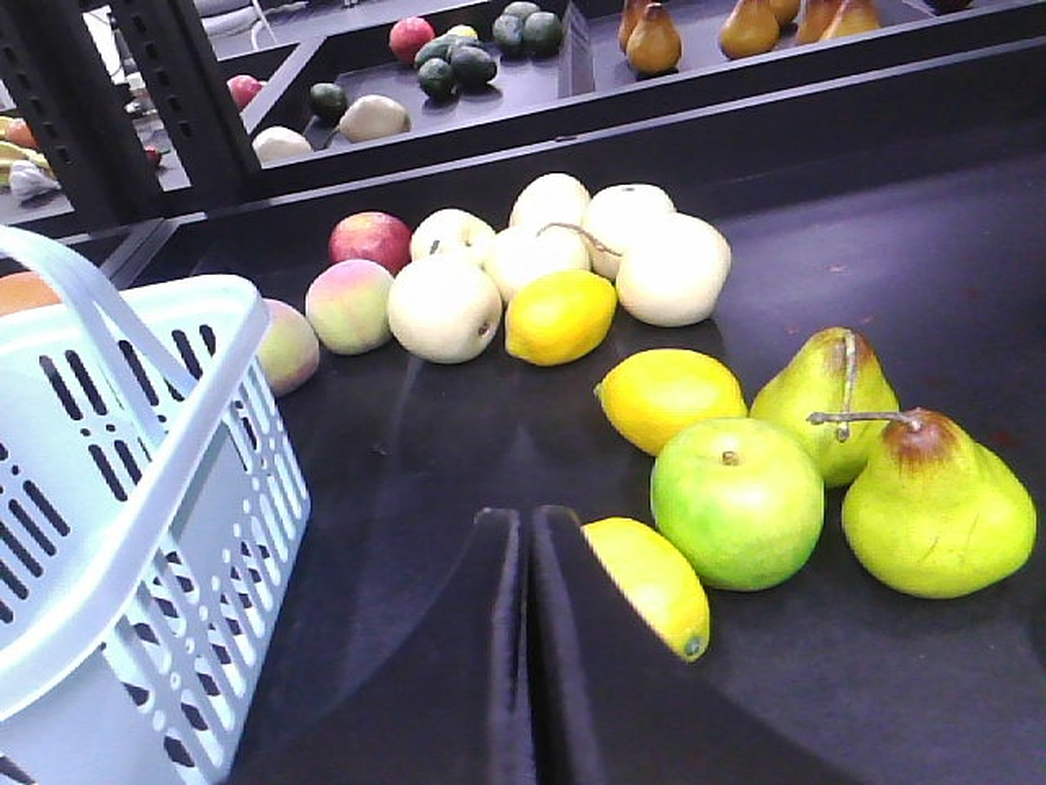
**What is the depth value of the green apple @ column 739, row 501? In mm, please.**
Its depth is about 358 millimetres.

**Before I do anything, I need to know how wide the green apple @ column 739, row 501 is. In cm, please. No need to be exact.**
About 8 centimetres across.

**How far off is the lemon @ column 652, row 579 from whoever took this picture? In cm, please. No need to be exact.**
Around 35 centimetres.

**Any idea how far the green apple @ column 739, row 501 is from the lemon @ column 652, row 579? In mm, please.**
It's about 52 millimetres.

